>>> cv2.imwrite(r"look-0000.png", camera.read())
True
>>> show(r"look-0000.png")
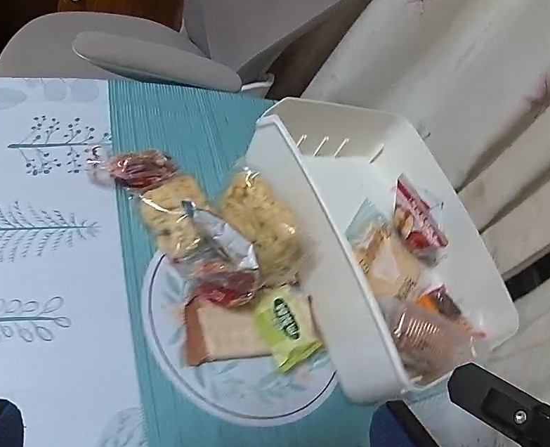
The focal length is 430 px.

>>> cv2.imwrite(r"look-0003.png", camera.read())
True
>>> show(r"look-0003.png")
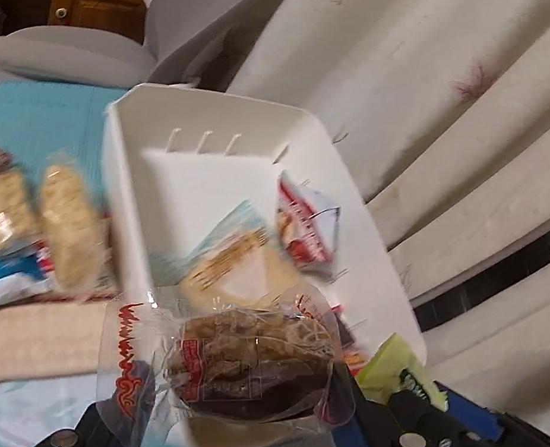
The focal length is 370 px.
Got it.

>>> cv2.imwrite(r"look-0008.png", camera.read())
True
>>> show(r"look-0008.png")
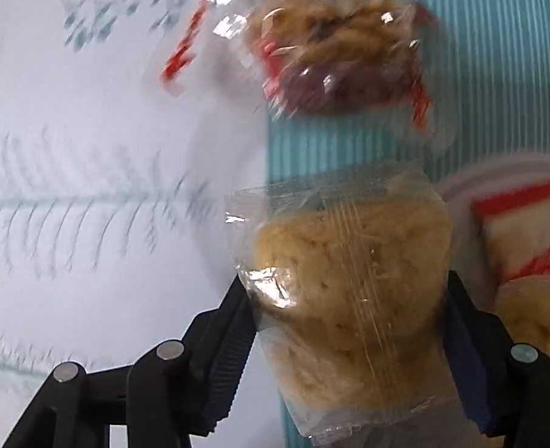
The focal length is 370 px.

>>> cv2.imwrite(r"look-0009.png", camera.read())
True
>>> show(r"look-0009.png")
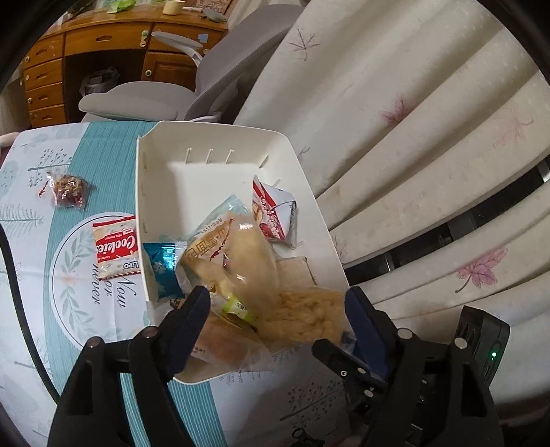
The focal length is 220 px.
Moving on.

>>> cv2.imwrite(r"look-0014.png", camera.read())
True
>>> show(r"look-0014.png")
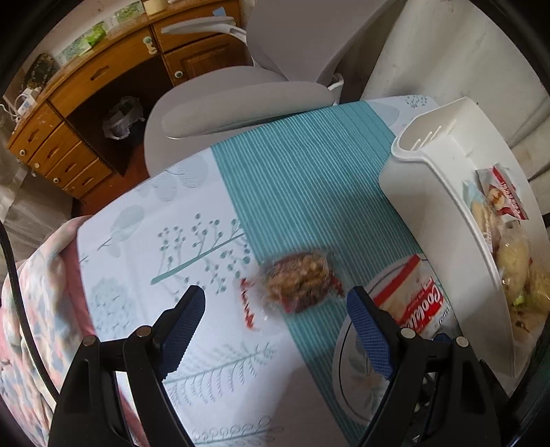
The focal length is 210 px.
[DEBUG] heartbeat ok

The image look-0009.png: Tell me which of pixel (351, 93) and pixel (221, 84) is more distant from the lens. Pixel (221, 84).
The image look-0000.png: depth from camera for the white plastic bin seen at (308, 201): ~40.2cm.
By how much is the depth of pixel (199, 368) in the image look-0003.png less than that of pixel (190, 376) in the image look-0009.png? 5.6cm.
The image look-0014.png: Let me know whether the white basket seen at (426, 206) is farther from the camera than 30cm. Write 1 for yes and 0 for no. 0
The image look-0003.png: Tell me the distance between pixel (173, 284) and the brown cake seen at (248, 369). ~22.9cm.
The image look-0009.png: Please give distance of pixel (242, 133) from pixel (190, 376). ~34.1cm.
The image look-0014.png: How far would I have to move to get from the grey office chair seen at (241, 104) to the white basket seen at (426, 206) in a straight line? ~22.8cm.
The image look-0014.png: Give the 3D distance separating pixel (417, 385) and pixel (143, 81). ~146.8cm.
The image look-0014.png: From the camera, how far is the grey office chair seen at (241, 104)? ~21.7cm.
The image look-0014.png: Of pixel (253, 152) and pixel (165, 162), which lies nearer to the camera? Pixel (253, 152).
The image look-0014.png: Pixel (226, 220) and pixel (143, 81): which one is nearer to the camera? Pixel (226, 220).
